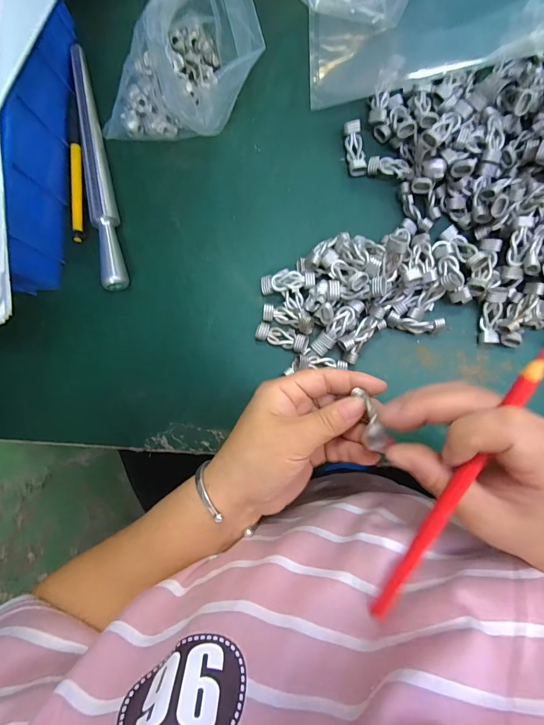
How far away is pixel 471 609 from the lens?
0.194 m

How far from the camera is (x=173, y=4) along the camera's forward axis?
9.08 inches

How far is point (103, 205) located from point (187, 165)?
84 mm

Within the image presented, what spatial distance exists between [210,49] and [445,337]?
0.331 metres

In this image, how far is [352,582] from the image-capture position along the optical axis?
215 mm

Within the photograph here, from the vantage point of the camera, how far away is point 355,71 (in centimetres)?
32.4

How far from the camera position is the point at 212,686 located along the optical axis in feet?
0.486

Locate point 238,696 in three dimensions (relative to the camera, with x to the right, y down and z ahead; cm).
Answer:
(-1.4, 13.9, 15.0)

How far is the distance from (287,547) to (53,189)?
0.349m

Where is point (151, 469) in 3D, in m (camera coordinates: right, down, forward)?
(-0.170, 0.150, 0.504)

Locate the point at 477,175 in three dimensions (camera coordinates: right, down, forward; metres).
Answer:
(0.168, -0.153, 0.294)

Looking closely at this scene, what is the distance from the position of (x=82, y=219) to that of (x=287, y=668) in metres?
0.368

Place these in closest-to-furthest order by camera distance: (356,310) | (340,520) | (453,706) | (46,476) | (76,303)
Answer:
(453,706) < (340,520) < (356,310) < (76,303) < (46,476)

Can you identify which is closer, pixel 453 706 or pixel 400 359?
pixel 453 706

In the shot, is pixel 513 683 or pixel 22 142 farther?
pixel 22 142

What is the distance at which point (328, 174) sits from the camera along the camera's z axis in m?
0.322

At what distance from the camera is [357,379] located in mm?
245

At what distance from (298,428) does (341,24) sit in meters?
0.374

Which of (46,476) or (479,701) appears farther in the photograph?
(46,476)

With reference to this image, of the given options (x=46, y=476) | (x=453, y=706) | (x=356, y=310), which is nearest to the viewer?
(x=453, y=706)

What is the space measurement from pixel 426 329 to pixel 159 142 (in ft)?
0.968

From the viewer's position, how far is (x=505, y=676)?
0.560ft

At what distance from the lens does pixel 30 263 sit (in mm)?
311
